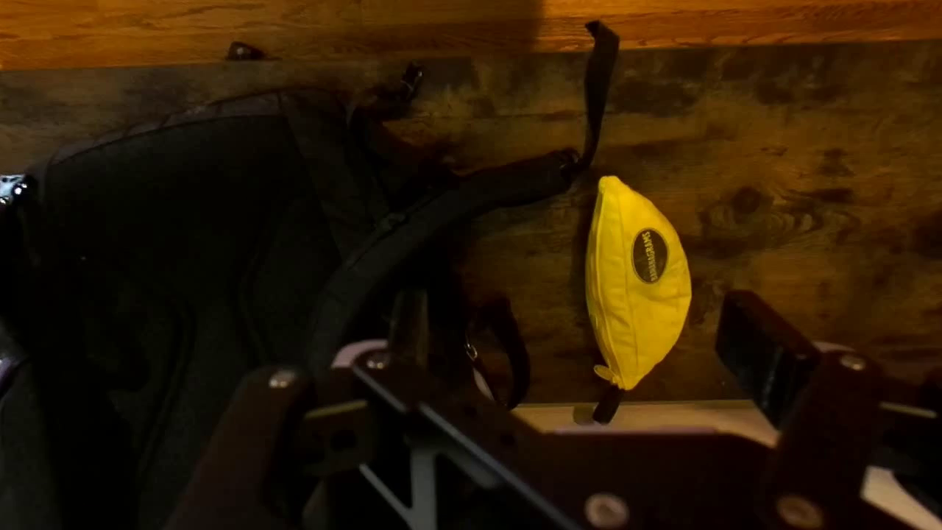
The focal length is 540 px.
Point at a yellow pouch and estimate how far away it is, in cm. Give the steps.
Pixel: (635, 288)
Edge pixels: (586, 283), (690, 283)
Size in pixels = 690 - 586 = 104 px
Real size ≈ 9.3 cm
Depth = focal length * real size / size in pixels = 540 * 9.3 / 104 = 48.3 cm
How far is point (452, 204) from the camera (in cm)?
41.4
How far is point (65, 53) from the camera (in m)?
0.452
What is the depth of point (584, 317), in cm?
53.5
